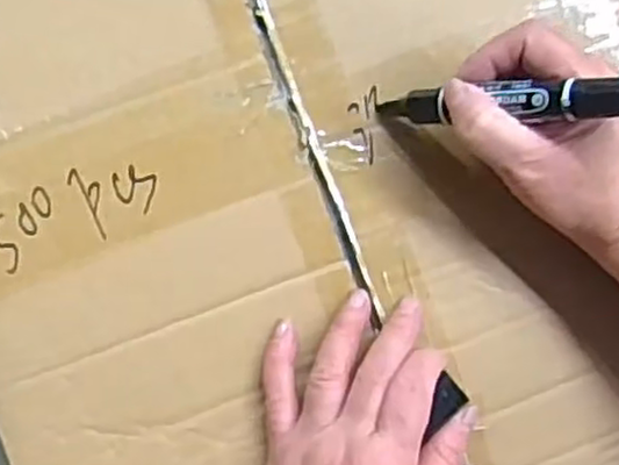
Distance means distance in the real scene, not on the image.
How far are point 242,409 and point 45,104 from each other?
17.4cm

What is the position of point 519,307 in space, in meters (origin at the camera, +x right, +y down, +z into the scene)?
(0.104, 0.037, 0.405)

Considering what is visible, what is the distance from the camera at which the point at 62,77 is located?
1.333 ft

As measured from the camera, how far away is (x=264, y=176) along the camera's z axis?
16.00 inches

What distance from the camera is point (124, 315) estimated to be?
401 mm

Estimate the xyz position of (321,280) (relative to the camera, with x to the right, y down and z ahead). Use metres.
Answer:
(0.006, 0.024, 0.406)

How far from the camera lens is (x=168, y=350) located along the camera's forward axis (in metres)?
0.402

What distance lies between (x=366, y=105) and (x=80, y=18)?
144 millimetres

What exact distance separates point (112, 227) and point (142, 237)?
0.015 m

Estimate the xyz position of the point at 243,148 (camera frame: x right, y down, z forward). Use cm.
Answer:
(-3.2, -4.1, 40.6)

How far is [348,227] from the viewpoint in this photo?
0.405 m

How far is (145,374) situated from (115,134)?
11.6 centimetres

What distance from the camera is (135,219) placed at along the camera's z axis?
1.330 feet

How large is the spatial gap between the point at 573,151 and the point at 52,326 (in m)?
0.250

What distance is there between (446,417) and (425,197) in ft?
0.351

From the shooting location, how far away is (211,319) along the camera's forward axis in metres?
0.403

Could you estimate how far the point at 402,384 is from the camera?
363 millimetres

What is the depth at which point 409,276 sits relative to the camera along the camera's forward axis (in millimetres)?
406
